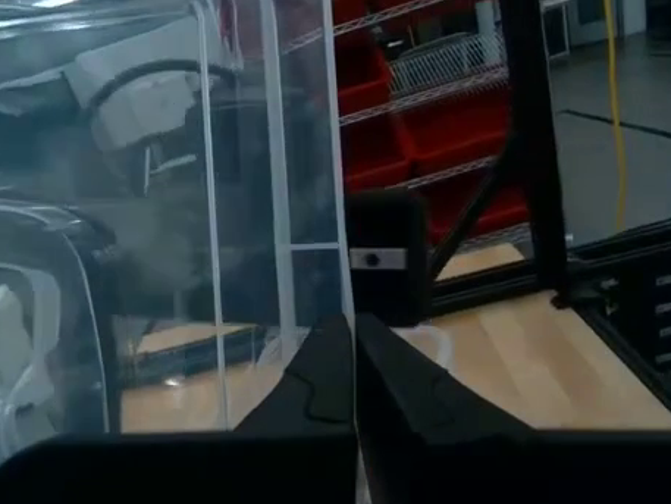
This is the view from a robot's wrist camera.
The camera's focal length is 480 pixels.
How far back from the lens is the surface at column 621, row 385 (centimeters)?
roughly 51 cm
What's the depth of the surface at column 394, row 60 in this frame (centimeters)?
roughly 206 cm
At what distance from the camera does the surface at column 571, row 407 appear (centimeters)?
roughly 50 cm
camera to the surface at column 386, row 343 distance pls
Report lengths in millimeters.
roughly 87 mm
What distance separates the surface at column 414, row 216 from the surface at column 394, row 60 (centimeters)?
roughly 204 cm
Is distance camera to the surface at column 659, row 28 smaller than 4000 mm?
no
